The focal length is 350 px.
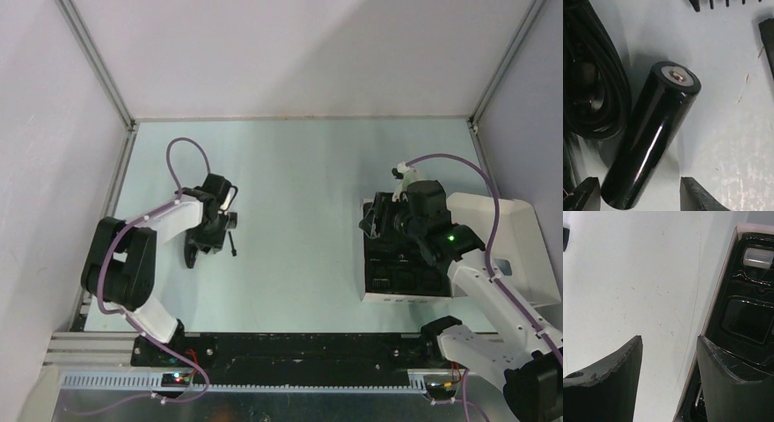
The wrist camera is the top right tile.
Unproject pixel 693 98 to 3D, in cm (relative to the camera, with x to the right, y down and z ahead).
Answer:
(0.8, -0.2, 11.9)

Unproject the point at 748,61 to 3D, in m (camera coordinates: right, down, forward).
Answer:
(0.027, -0.015, 0.122)

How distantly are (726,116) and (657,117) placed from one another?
3.0 centimetres

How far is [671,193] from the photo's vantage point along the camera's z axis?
15.9cm

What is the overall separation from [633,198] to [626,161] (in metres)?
0.019

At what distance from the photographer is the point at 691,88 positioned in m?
0.117

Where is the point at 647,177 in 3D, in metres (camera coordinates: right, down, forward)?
(-0.008, 0.028, 0.134)

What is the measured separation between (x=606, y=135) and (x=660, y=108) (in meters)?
0.025

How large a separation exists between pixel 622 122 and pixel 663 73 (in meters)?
0.024

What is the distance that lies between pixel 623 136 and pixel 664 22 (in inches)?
1.72

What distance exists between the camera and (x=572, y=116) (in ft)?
0.398

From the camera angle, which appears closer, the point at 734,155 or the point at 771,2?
the point at 771,2

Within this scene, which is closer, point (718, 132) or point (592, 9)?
point (592, 9)

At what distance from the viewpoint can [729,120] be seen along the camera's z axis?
136mm

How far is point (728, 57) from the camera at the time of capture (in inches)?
4.81

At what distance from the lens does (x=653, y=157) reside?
12.8cm

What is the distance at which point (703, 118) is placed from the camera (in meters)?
0.136

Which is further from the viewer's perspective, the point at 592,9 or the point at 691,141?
the point at 691,141

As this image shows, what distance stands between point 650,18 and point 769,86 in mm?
48

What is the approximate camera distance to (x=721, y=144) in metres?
0.142

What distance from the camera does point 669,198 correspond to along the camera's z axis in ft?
0.531
